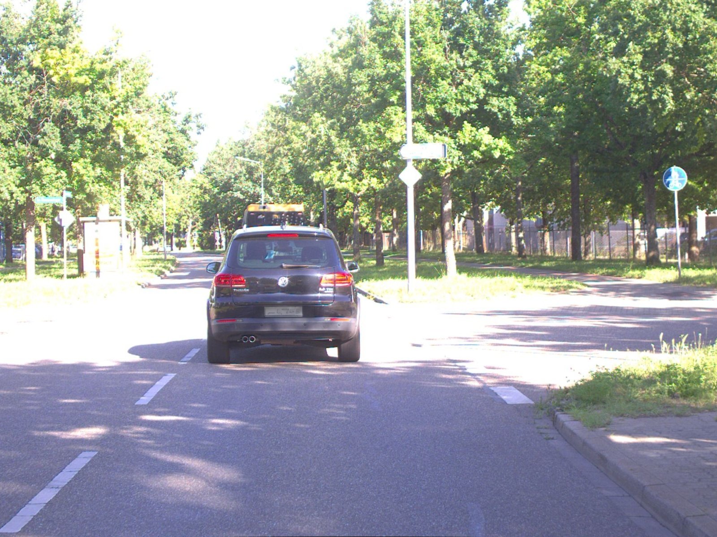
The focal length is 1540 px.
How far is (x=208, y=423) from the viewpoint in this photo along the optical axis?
12.9 meters

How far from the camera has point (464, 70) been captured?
41260mm

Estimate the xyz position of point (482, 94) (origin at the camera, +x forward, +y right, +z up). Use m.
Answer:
(41.83, 3.38, 4.71)

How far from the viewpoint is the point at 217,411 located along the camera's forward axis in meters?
13.5

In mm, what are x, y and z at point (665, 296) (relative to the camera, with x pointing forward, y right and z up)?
(34805, 6945, -620)

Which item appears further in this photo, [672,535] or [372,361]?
[372,361]

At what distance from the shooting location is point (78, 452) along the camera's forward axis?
11026mm

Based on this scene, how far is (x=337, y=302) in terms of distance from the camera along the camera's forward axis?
1739 centimetres

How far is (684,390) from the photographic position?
12925 millimetres

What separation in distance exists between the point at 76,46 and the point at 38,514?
40.0m

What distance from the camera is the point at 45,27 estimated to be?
46.4 meters

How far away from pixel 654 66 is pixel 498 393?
2476 centimetres

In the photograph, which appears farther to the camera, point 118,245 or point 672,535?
point 118,245

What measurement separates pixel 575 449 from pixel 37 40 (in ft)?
125

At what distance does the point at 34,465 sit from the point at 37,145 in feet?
127

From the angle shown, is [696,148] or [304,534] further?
[696,148]

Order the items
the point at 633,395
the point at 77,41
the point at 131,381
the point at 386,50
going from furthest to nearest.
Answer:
the point at 77,41 → the point at 386,50 → the point at 131,381 → the point at 633,395

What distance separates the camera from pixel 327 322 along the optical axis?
17.3 metres

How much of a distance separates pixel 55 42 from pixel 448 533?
41.9 m

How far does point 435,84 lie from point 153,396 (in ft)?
94.3

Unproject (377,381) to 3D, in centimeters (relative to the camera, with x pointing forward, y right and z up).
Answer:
(1621, 20, -119)

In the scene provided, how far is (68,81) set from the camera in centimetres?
4928

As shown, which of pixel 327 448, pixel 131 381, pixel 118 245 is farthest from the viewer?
pixel 118 245
